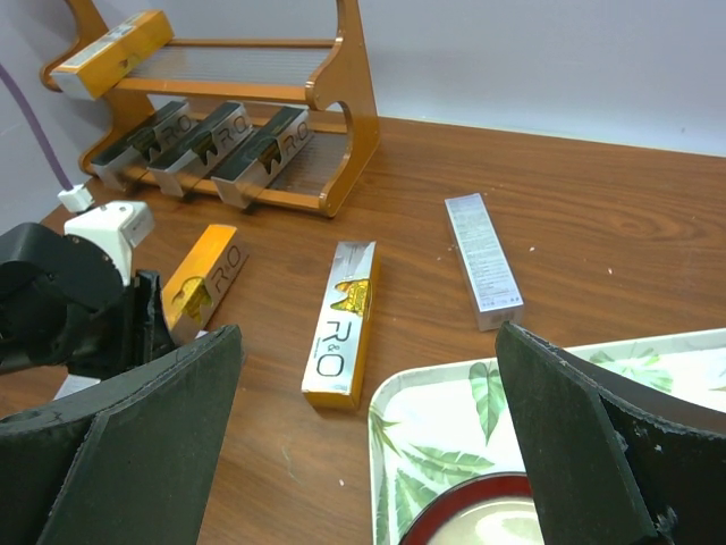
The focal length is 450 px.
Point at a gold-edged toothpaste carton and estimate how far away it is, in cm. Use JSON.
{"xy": [336, 362], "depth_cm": 42.3}
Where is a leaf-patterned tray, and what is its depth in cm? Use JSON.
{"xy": [439, 420], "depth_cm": 40.8}
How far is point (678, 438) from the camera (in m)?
0.060
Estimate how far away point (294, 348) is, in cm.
48.9
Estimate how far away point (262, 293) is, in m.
0.546
